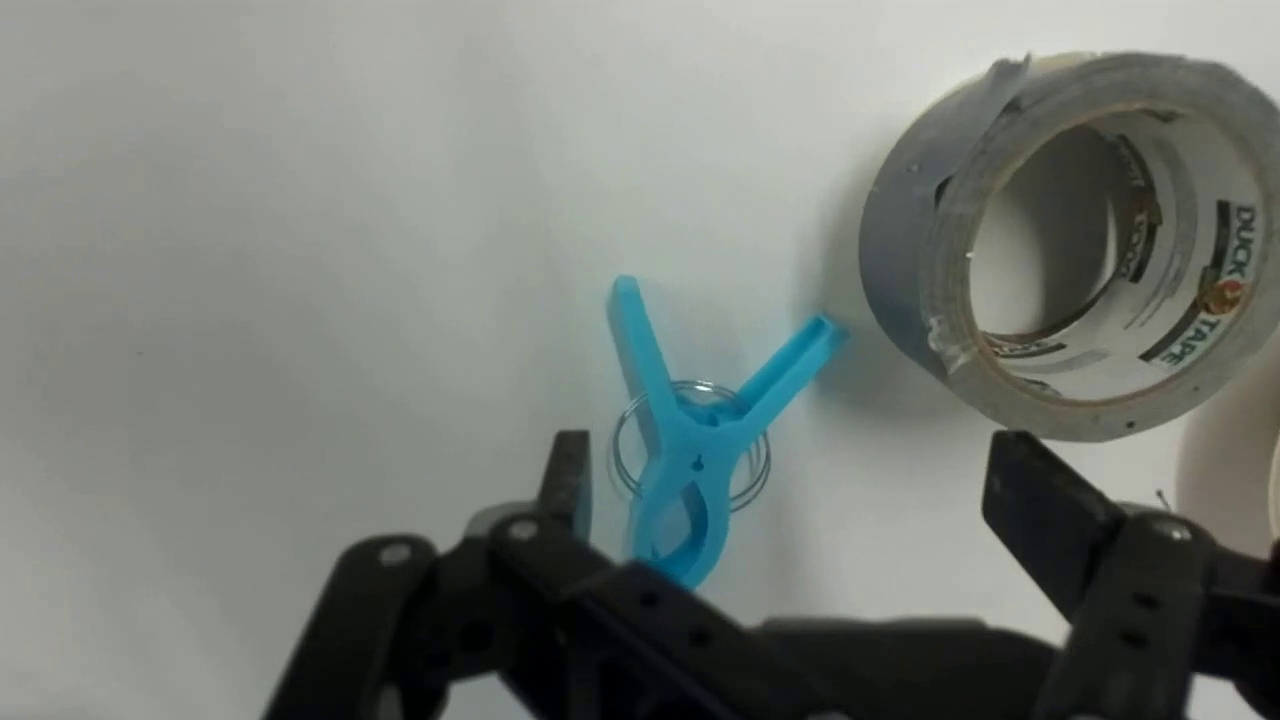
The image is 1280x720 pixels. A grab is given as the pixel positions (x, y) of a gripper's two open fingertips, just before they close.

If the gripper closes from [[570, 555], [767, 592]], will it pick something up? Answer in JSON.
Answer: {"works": false, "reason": "slips"}

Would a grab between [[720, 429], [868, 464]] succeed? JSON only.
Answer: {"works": false, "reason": "finger_hits_object"}

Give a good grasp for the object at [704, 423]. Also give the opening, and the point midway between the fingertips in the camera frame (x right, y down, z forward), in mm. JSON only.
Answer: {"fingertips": [[603, 391], [762, 464]], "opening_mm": 67, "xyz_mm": [15, 25, 273]}

